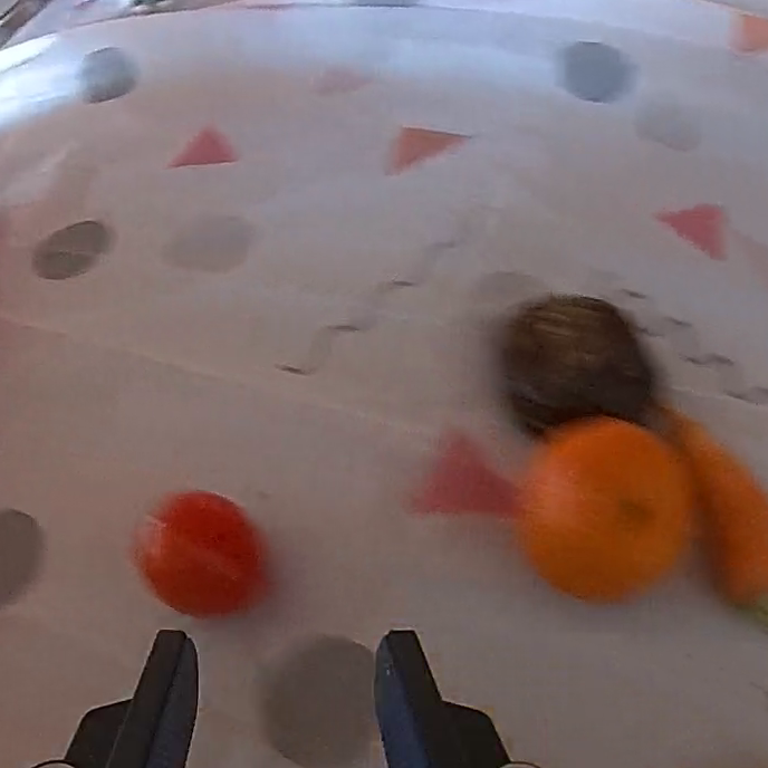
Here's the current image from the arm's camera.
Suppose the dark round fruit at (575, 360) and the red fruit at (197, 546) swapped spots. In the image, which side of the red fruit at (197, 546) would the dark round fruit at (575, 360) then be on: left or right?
left
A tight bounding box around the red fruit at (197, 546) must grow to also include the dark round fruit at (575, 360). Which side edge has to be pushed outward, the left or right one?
right
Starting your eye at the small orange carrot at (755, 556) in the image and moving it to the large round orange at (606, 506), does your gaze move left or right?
left
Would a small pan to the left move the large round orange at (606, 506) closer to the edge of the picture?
yes
